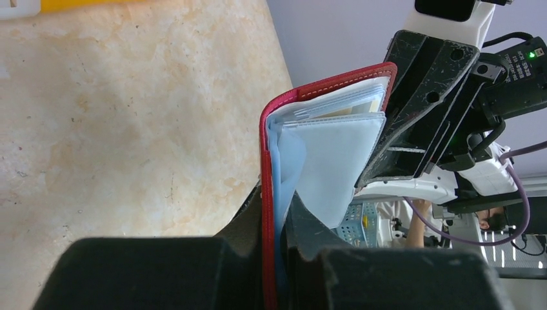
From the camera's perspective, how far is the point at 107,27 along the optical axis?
0.259 metres

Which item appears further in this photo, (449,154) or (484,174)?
(484,174)

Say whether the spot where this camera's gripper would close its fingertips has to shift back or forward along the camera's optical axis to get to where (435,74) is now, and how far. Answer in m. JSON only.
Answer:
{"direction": "forward", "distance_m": 0.039}

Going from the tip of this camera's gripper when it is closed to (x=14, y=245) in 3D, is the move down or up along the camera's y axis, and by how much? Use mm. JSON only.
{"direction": "down", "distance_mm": 39}

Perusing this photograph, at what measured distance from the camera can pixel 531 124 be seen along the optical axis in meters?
0.629

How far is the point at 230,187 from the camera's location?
401 mm

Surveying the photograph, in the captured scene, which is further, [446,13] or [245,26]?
[245,26]

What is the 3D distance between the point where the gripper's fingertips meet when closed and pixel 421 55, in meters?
0.146

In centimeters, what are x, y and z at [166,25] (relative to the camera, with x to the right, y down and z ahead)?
(-13.4, -15.5, 33.2)

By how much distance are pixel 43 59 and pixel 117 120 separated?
0.225 ft

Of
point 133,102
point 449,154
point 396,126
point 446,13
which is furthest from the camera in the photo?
point 449,154

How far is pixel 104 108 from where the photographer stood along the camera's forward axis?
0.807ft

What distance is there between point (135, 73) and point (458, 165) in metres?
0.366

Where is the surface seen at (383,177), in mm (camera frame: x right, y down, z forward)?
(76, 17, 201)

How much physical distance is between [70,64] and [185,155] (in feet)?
0.463

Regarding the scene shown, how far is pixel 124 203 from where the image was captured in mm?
250

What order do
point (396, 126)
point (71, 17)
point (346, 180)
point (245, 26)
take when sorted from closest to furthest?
point (346, 180)
point (396, 126)
point (71, 17)
point (245, 26)

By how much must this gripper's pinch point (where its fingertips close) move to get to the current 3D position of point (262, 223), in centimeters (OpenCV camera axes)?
(-0.5, 0.4, -5.2)

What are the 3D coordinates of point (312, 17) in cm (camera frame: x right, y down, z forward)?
(8.3, -33.1, 66.7)

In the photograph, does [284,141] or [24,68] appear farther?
[24,68]

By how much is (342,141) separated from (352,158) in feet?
0.049

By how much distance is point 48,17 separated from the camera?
0.706ft

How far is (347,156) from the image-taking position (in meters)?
0.148

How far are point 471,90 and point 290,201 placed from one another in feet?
0.570

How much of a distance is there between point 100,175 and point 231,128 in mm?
215

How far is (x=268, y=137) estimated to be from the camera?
0.120 metres

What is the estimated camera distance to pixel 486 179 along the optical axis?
421mm
